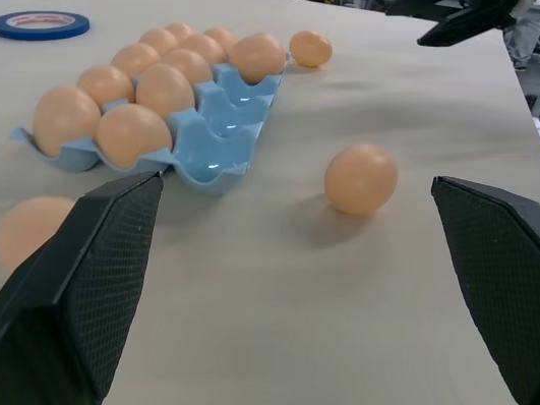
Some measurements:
The egg at pixel (65, 117): how wide? 40 mm
